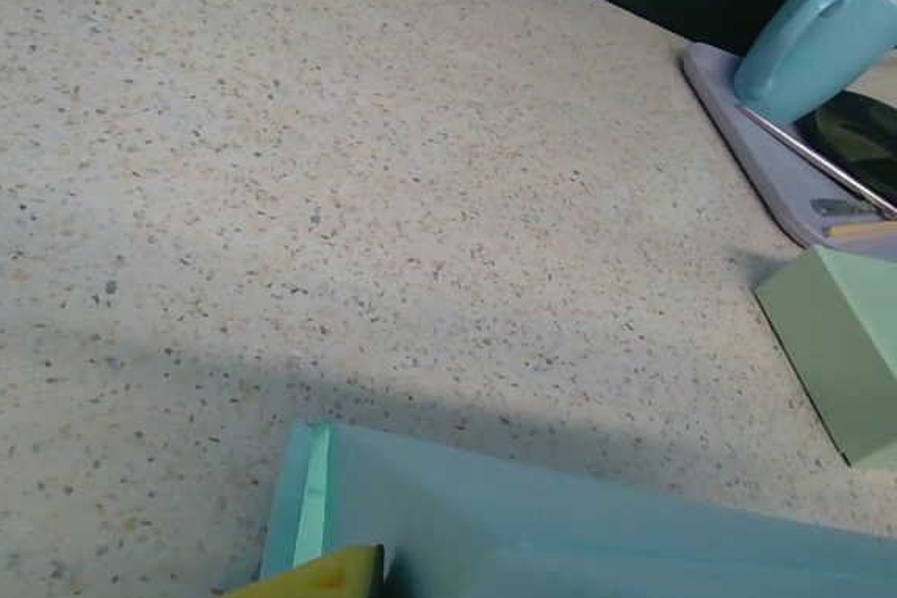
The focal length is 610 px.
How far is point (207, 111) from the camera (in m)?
0.258
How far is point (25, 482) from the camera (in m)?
0.159
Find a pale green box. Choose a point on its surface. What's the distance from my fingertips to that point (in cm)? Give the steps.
Where the fingertips would meet: at (404, 581), depth ≈ 9.3 cm
Pale green box: at (828, 302), depth ≈ 30.5 cm
Forward = object depth - fingertip depth = 30.5 - 9.3 = 21.2 cm
Right of the fingertips ≈ 21.8 cm
Down from the fingertips ≈ -6.2 cm
Distance = √(forward² + right² + down²) = √(21.2² + 21.8² + (-6.2)²) = 31.0 cm
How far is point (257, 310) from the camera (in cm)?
21.4
